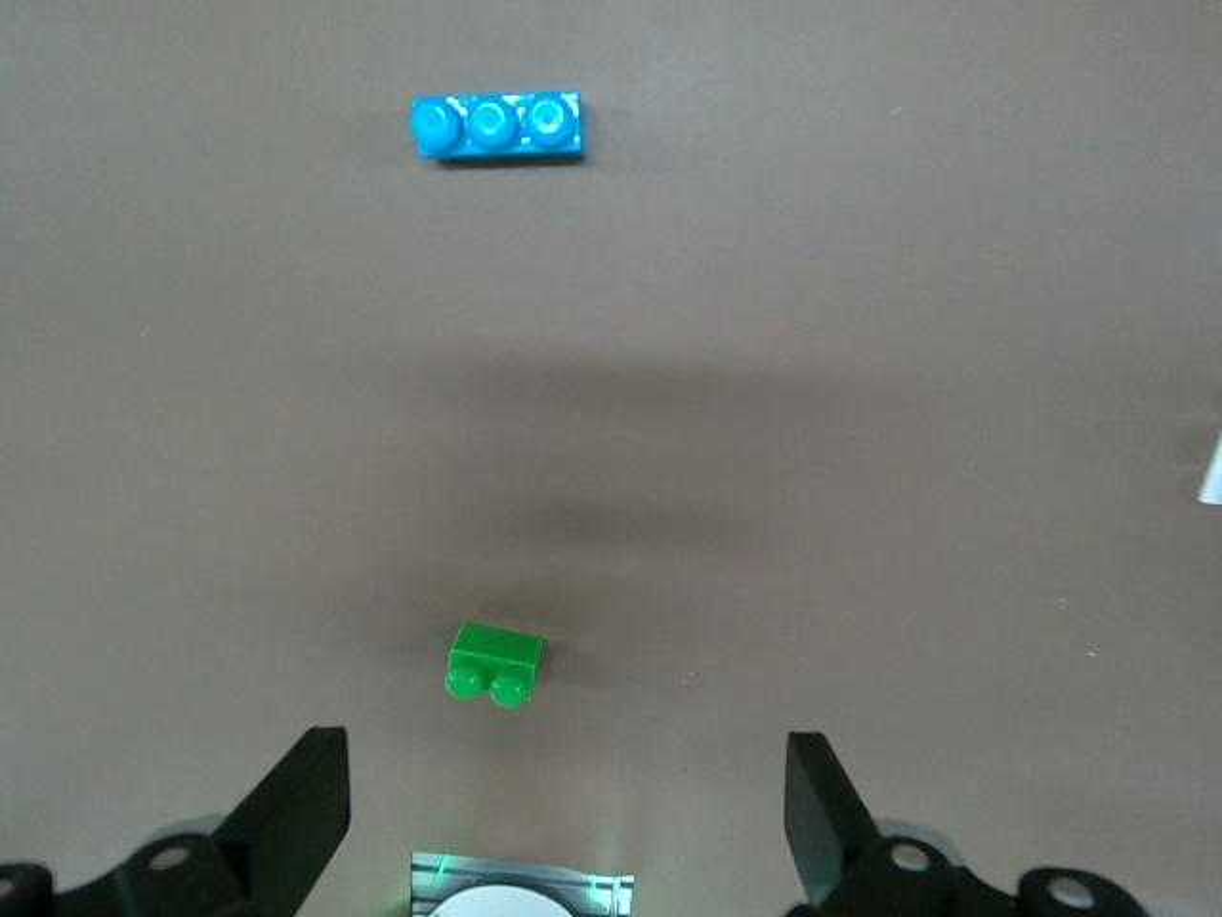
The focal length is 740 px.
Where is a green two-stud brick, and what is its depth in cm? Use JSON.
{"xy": [497, 663], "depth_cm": 52.7}
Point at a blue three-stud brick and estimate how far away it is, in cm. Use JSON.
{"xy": [497, 127], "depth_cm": 40.7}
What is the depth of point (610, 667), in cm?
57.2
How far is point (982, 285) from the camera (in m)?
0.468
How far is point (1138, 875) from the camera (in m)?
0.620
